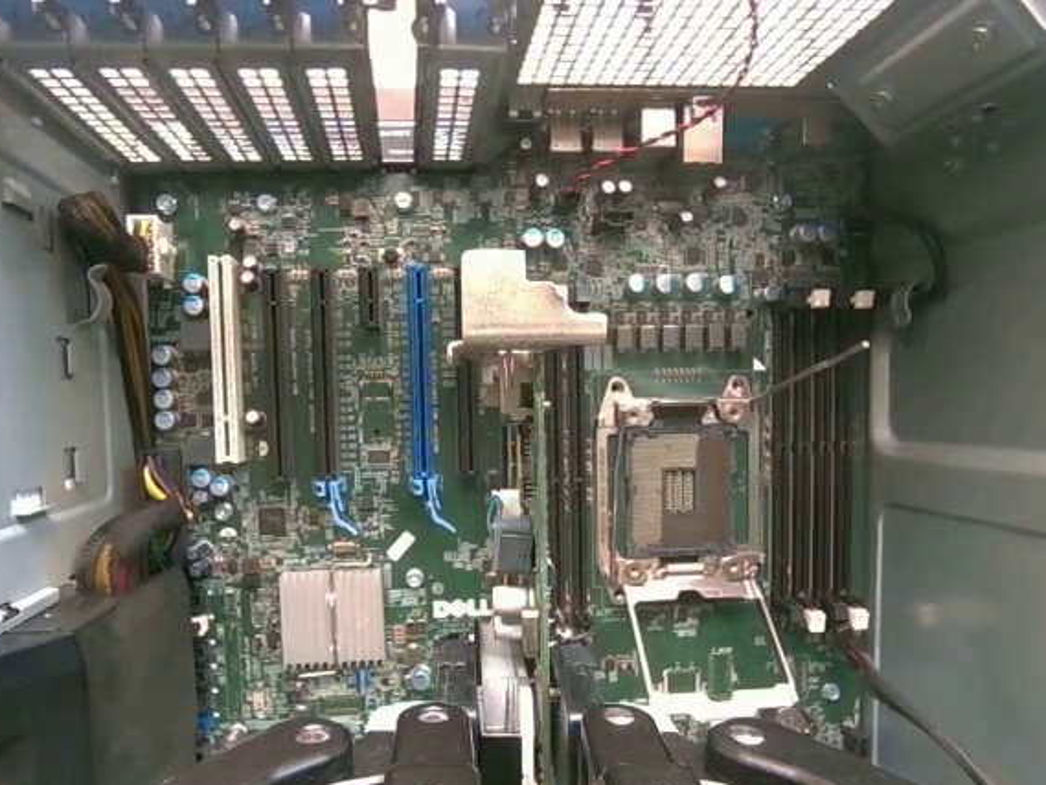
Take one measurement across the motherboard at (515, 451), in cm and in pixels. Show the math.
Actual size ~ 30.5 cm
Endpoints: (187, 470), (862, 431)
Apparent size = sqrt((862 - 187)**2 + (470 - 431)**2) = 676 px
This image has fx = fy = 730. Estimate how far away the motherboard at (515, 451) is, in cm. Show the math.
Distance = focal length * actual size / apparent size = 730 * 30.5 / 676 = 32.9 cm
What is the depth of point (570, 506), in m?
0.323
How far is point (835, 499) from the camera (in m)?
0.333
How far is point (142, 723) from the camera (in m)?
0.240
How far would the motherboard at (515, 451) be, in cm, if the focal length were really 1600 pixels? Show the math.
Distance = focal length * actual size / apparent size = 1600 * 30.5 / 676 = 72.2 cm
